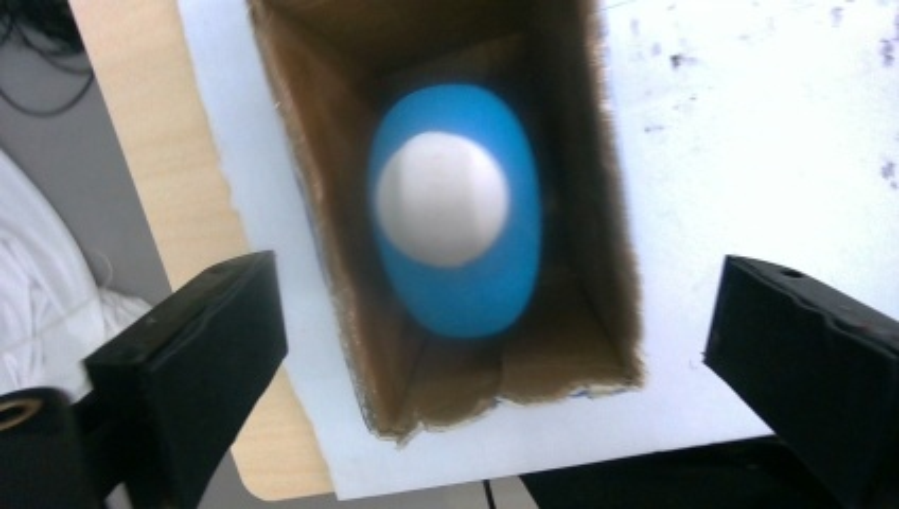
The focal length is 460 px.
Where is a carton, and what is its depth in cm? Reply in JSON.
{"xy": [355, 51], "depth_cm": 21.8}
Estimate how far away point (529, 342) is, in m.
0.198
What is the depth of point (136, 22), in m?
0.325
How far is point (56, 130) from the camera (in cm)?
103.1
